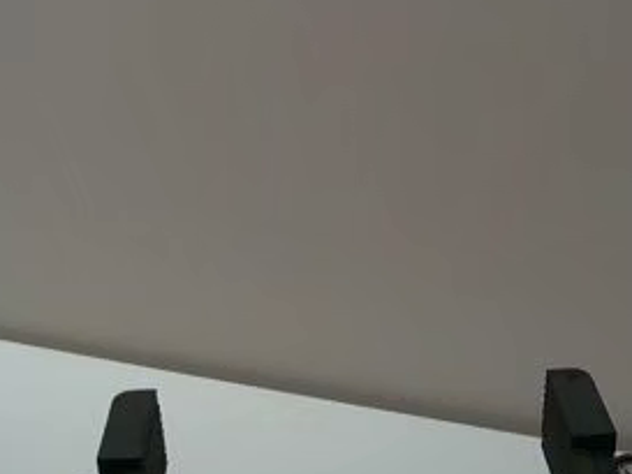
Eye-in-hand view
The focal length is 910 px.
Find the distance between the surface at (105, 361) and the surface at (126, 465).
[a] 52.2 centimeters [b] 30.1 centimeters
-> b
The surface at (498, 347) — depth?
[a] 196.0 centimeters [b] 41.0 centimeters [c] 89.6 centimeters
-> b
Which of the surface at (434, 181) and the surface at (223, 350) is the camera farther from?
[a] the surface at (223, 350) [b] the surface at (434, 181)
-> a
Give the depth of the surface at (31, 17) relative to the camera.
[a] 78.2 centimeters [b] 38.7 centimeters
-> b
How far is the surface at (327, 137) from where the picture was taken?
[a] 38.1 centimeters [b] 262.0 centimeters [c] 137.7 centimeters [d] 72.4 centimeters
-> a
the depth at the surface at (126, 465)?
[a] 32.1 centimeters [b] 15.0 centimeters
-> b
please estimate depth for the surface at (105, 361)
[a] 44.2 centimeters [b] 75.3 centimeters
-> a
